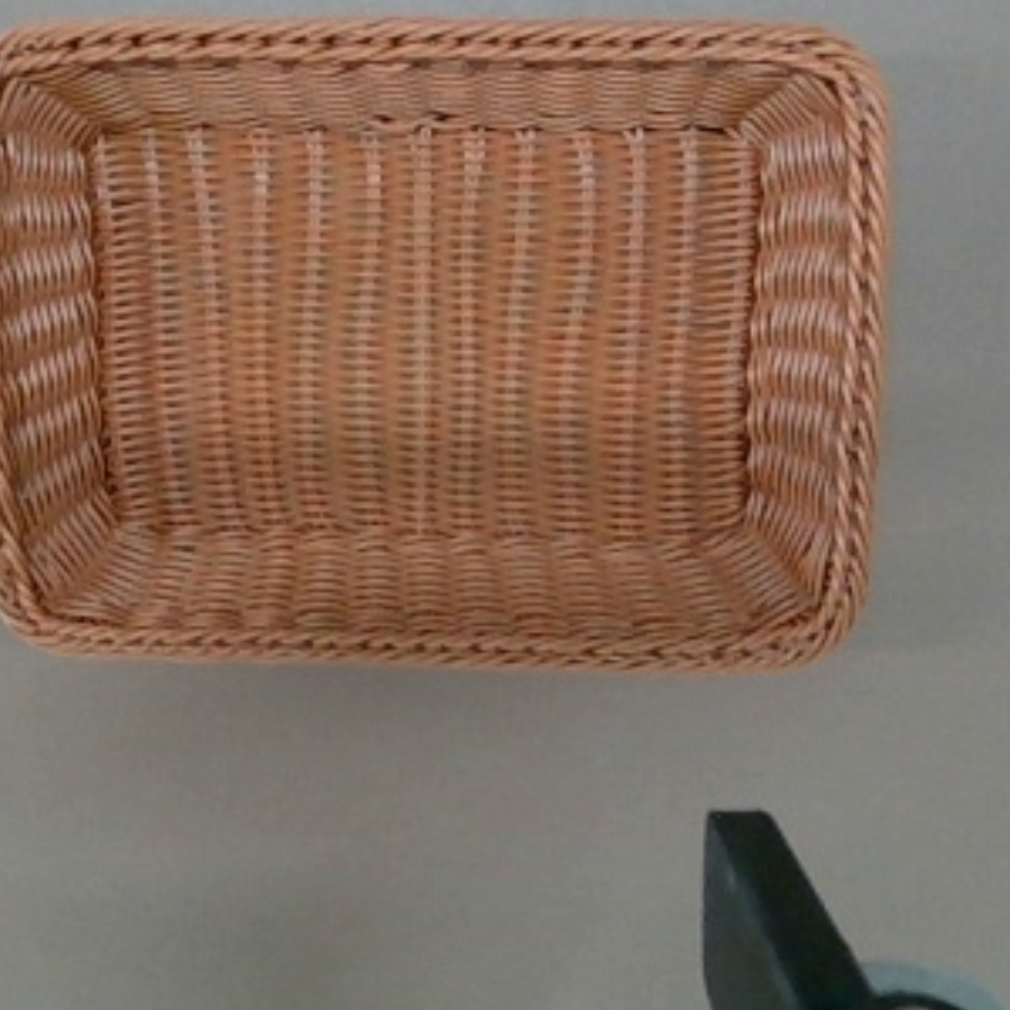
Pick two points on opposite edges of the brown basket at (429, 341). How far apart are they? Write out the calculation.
Real size ≈ 24.7 cm
Edges: (415, 661), (422, 22)
Size in pixels = sqrt((422 - 415)^2 + (661 - 22)^2) = 639 px
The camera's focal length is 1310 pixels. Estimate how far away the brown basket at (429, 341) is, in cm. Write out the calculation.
Depth = focal length * real size / size in pixels = 1310 * 24.7 / 639 = 50.6 cm
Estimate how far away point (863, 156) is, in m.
0.47
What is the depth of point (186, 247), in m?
0.55
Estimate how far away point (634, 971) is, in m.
0.59
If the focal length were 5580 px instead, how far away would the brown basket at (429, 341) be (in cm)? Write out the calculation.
Depth = focal length * real size / size in pixels = 5580 * 24.7 / 639 = 215.7 cm
